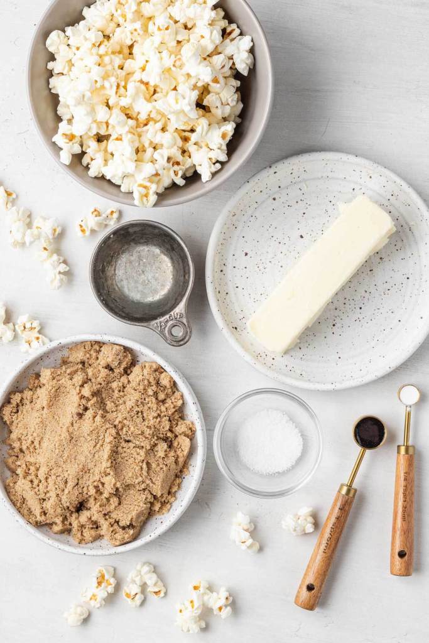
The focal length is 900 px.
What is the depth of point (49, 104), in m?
0.560
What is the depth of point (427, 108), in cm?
59.6
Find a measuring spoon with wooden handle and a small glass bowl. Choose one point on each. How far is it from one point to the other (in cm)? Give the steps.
Measuring spoon with wooden handle: pixel (338, 517), depth ≈ 59.6 cm
Small glass bowl: pixel (231, 446), depth ≈ 61.6 cm
Gap in the image plane ≈ 8.3 cm
Depth gap = 61.6 - 59.6 = 2.0 cm
Total distance = √(gap in the image plane² + depth gap²) = √(8.3² + 2.0²) = 8.5 cm
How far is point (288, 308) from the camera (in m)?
0.580
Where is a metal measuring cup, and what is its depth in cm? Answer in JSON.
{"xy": [144, 277], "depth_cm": 60.1}
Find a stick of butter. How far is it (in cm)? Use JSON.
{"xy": [320, 274], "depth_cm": 57.7}
